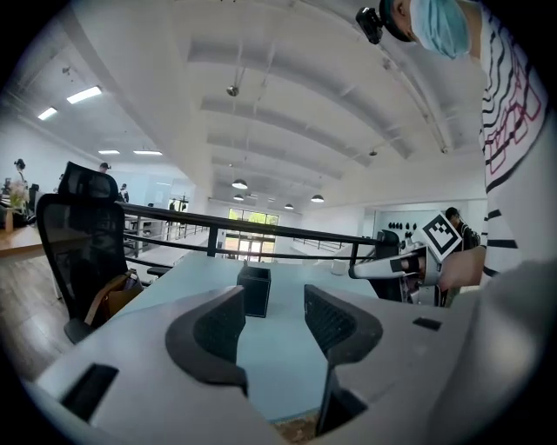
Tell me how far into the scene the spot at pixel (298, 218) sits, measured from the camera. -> 7.49 m.
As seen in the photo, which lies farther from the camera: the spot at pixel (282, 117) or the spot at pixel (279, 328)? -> The spot at pixel (282, 117).
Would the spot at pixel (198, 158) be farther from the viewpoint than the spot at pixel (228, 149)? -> No.
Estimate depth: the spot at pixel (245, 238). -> 8.21 m.
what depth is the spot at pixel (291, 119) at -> 3.14 m.
